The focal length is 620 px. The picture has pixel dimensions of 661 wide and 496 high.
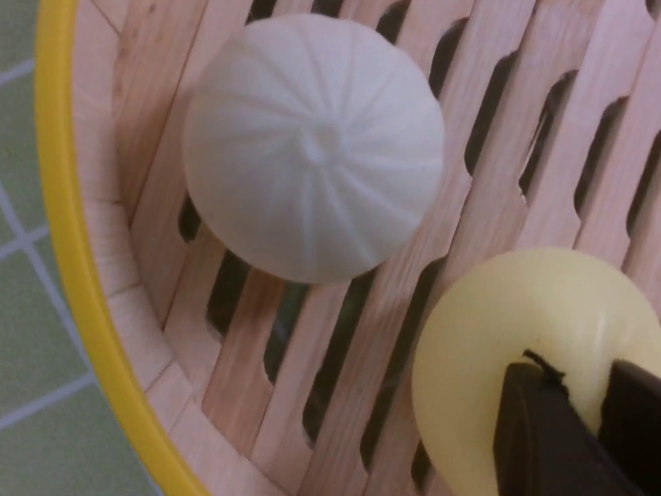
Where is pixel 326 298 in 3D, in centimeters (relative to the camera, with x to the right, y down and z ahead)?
(-0.1, 1.2, 14.3)

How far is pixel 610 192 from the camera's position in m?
0.149

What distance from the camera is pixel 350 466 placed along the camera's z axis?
145 mm

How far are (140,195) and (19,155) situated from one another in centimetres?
4.9

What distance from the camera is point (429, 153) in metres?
0.116

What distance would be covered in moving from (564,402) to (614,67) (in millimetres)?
89

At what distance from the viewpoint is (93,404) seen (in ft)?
0.547

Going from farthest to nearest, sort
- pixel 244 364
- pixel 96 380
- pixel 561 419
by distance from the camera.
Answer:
pixel 96 380
pixel 244 364
pixel 561 419

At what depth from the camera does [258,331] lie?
14.2cm

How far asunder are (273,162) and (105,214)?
3.9 centimetres

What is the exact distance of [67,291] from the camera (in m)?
0.099

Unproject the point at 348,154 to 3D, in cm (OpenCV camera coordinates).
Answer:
(0.3, -1.6, 10.6)

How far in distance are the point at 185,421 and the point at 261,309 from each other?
0.030 metres

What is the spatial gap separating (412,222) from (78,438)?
0.364 feet

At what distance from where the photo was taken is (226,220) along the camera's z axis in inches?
4.41

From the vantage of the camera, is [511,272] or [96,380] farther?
[96,380]

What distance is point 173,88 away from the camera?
5.39 inches

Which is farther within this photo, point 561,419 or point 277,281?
point 277,281

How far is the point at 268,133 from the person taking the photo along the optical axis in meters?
0.105

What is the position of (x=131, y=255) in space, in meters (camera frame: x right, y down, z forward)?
(-0.043, 0.002, 0.135)

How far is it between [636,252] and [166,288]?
0.111m

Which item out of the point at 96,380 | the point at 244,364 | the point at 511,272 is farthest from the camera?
the point at 96,380

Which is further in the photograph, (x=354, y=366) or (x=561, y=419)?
(x=354, y=366)
